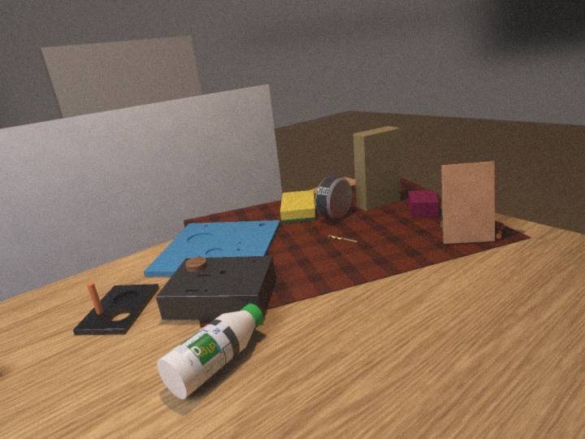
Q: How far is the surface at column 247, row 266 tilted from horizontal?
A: roughly 0°
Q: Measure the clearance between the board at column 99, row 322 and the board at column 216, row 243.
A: roughly 3.4 centimeters
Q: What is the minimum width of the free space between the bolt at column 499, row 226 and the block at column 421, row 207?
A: roughly 10.5 centimeters
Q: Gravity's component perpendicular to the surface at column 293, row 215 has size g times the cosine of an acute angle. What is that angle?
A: roughly 89°
